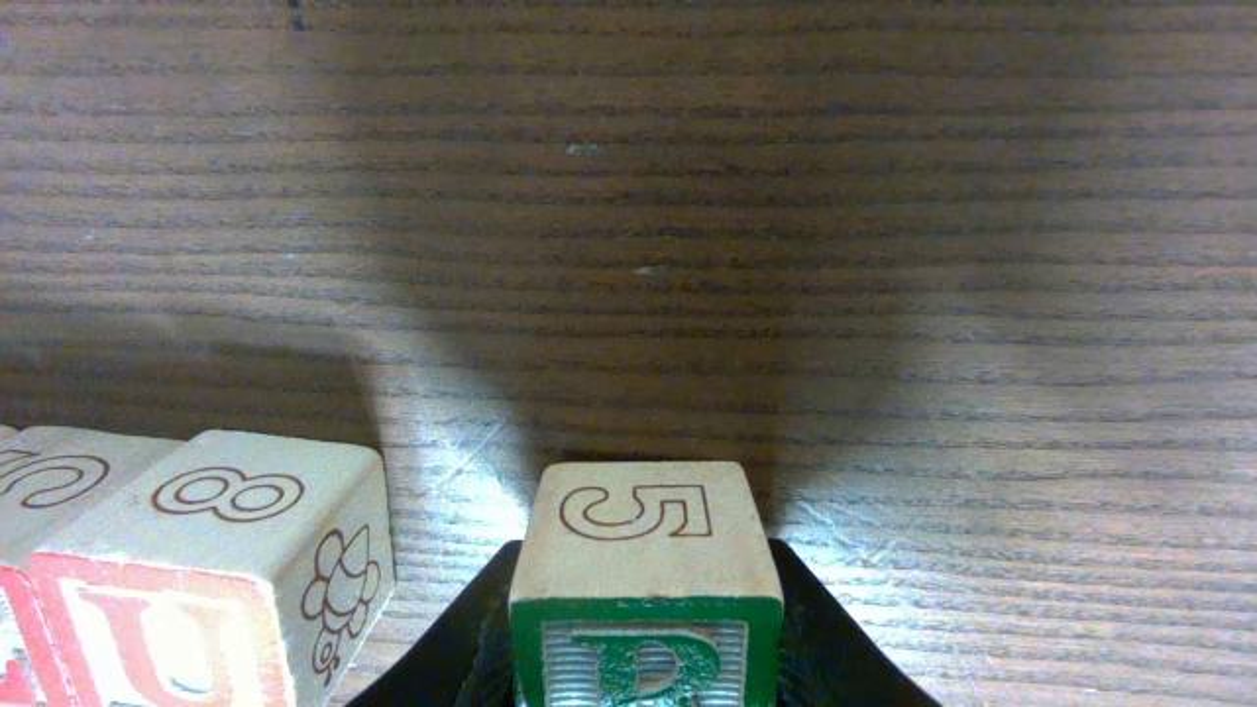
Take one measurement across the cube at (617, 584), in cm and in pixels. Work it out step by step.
Actual size ≈ 3.0 cm
Opposite edges: (513, 584), (778, 584)
Apparent size = 778 - 513 = 265 px
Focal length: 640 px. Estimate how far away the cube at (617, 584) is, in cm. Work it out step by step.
Depth = focal length · actual size / apparent size = 640 · 3.0 / 265 = 7.2 cm
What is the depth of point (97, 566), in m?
0.075
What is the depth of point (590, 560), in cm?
7.5
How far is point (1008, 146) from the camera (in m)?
0.076
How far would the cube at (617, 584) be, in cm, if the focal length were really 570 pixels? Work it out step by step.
Depth = focal length · actual size / apparent size = 570 · 3.0 / 265 = 6.5 cm
